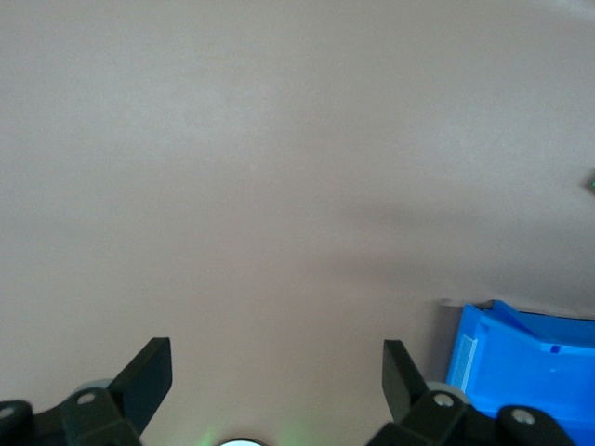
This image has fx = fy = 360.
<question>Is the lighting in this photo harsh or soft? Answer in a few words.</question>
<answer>Soft and rather dim</answer>
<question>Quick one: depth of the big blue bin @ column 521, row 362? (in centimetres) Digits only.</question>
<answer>65.2</answer>
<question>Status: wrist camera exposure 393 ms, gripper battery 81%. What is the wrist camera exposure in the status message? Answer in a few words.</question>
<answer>393 ms</answer>
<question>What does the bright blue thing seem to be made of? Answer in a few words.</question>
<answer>Smooth plastic</answer>
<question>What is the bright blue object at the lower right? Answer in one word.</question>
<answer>Bin</answer>
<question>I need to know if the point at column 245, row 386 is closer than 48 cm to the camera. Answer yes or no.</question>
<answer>No.</answer>
